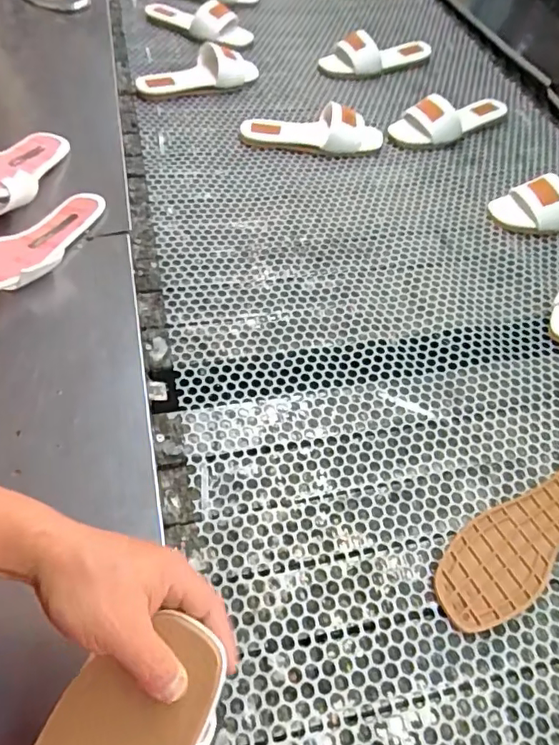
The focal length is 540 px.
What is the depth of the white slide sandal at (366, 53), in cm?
116.6
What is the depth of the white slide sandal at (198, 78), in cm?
106.2
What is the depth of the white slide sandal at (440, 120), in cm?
103.4
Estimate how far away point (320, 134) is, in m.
0.938
